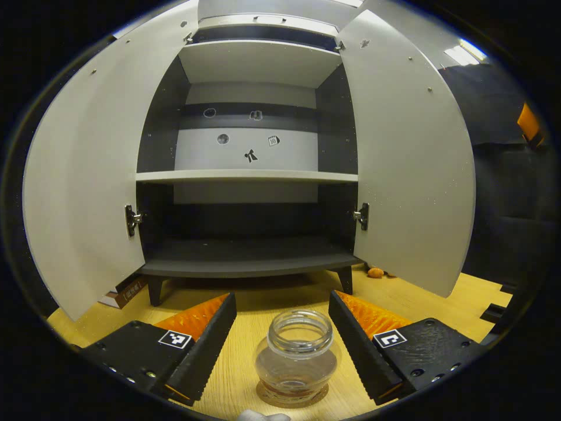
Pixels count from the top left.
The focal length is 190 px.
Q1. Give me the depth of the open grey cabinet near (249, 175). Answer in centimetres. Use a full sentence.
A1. Looking through the camera, the open grey cabinet near (249, 175) is about 31.8 centimeters away.

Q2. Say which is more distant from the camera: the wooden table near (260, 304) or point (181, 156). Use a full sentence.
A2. From the camera's viewpoint, the farther of the wooden table near (260, 304) and point (181, 156) is point (181, 156).

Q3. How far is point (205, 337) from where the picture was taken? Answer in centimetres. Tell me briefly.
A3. The camera sees point (205, 337) at a depth of 7.8 centimeters.

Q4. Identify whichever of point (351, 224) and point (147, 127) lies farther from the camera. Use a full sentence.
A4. Ranking point (351, 224) and point (147, 127) by depth, the farther comes out as point (351, 224).

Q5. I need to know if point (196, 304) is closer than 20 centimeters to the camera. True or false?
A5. false

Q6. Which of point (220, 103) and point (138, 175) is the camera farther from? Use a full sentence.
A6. From the camera's viewpoint, the farther of point (220, 103) and point (138, 175) is point (220, 103).

